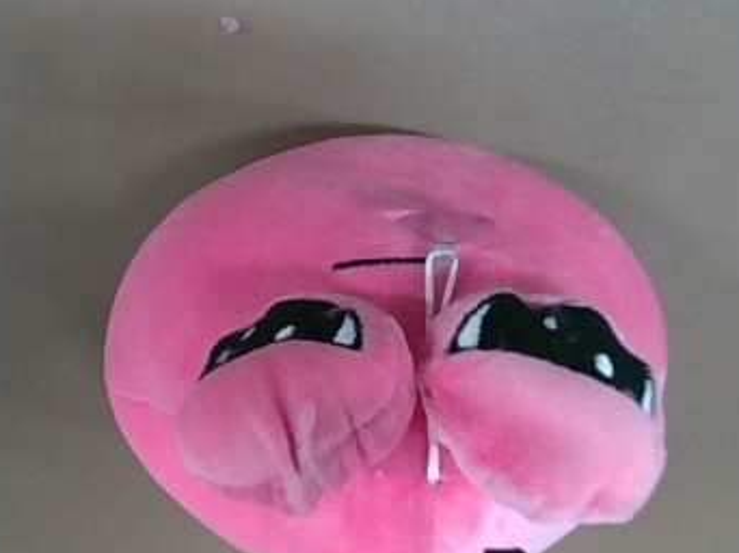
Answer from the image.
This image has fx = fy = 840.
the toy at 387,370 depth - 18.5 centimeters.
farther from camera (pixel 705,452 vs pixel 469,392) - Pixel 705,452.
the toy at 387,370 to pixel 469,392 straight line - 1.8 centimeters.
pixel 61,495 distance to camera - 39.3 centimeters.
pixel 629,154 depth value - 33.2 centimeters.
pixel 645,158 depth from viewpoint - 33.3 centimeters.
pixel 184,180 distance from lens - 33.7 centimeters.
